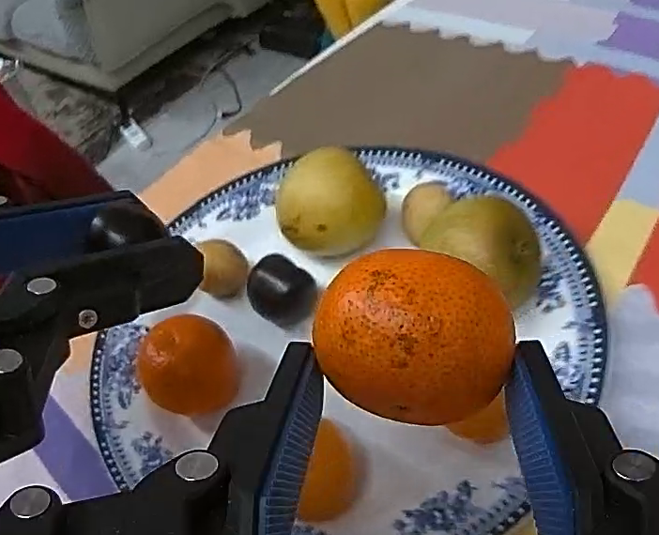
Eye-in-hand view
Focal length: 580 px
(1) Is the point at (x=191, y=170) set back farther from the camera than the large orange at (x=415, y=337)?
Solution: Yes.
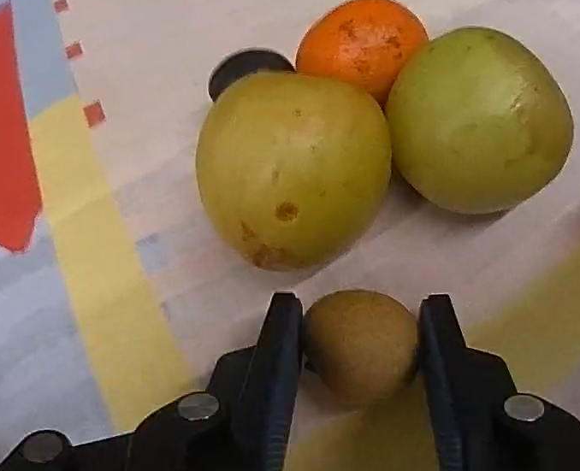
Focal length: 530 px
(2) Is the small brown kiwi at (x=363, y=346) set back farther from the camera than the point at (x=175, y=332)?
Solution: No.
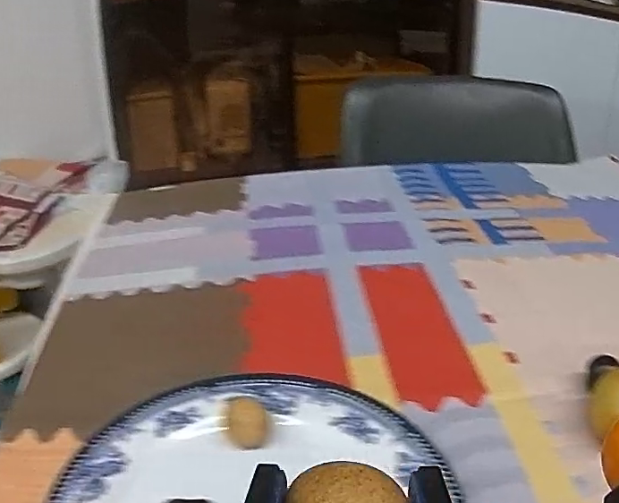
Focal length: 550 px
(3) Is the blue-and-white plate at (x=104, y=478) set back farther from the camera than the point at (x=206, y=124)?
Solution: No.
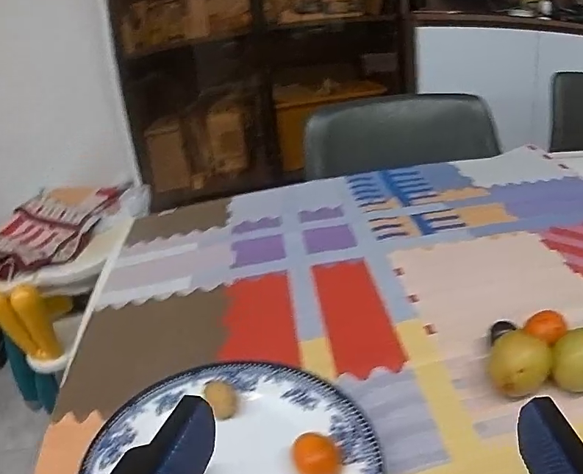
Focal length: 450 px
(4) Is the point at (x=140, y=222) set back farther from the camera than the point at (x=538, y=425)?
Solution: Yes.
